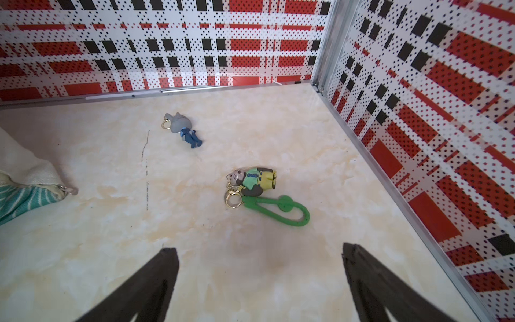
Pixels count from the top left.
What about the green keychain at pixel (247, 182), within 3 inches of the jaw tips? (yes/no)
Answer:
no
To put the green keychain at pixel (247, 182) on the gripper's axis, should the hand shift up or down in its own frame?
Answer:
You'd move down.
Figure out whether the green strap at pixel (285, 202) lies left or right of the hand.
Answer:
Looks like right.
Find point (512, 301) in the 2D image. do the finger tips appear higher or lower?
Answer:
In the 2D image, the finger tips appear higher than point (512, 301).
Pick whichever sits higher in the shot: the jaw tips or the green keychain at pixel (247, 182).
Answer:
In the shot, the green keychain at pixel (247, 182) appears higher than the jaw tips.
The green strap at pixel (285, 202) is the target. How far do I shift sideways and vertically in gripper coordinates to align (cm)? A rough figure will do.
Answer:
It's 4 centimeters right and 8 centimeters down.
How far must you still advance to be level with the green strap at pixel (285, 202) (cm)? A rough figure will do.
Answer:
I'd say 14 centimeters.
